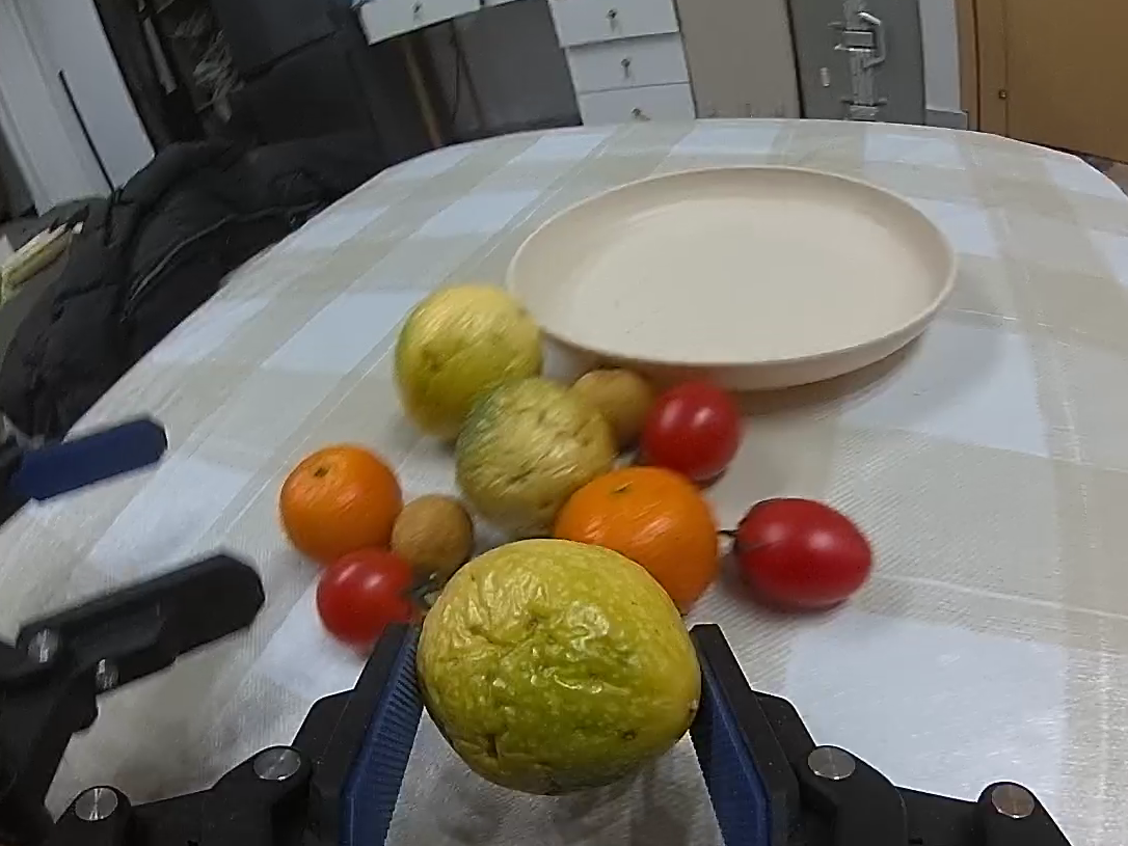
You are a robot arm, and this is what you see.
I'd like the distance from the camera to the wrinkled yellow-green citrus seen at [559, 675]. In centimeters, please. It's 9.2 cm away.
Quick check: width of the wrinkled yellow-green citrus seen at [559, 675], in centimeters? Around 4.4 cm across.
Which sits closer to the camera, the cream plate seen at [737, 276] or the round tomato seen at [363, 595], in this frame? The round tomato, I think.
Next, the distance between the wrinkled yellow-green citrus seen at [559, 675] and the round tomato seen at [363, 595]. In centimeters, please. I get 8.8 cm.
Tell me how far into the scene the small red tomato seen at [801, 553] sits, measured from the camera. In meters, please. That's 0.144 m.
